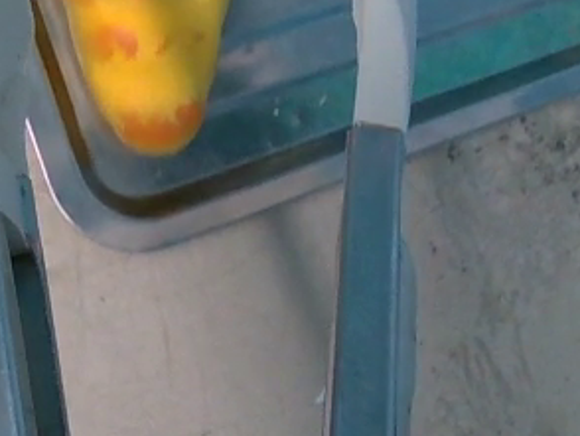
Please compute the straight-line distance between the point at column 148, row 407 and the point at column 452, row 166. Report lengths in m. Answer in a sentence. A string stretched from the point at column 148, row 407 to the point at column 452, row 166 would measure 0.172 m.
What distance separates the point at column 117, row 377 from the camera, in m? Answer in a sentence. The camera sees the point at column 117, row 377 at a depth of 0.295 m.
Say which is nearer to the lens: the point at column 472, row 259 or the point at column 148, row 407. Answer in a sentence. Looking at the point at column 472, row 259 and the point at column 148, row 407, the camera sits closer to the point at column 148, row 407.
